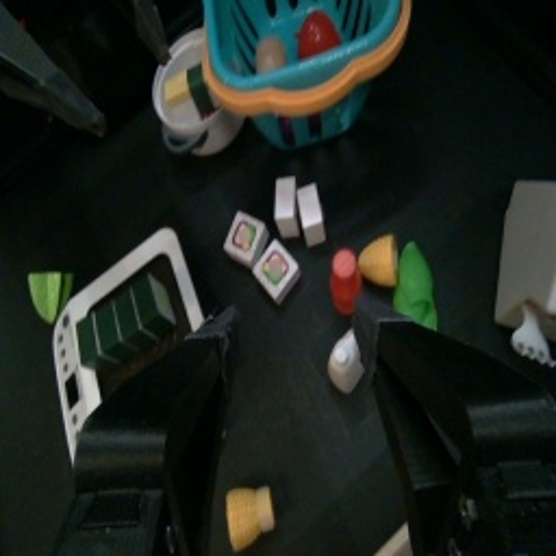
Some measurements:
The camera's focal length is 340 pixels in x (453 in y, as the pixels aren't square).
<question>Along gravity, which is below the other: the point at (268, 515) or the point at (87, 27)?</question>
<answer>It's the point at (268, 515).</answer>
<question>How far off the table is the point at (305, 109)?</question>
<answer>Its height is 0.117 m.</answer>
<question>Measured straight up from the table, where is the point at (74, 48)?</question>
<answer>Its height is 0.099 m.</answer>
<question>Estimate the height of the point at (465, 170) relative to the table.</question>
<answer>It's 0.000 m up.</answer>
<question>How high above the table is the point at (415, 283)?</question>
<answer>Its height is 0.018 m.</answer>
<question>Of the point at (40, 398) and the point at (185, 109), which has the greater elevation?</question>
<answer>The point at (185, 109) is higher.</answer>
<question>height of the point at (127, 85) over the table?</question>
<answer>Its height is 0.033 m.</answer>
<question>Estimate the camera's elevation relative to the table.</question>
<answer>The camera is at 0.356 m.</answer>
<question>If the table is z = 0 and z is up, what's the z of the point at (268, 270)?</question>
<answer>It's 0.020 m up.</answer>
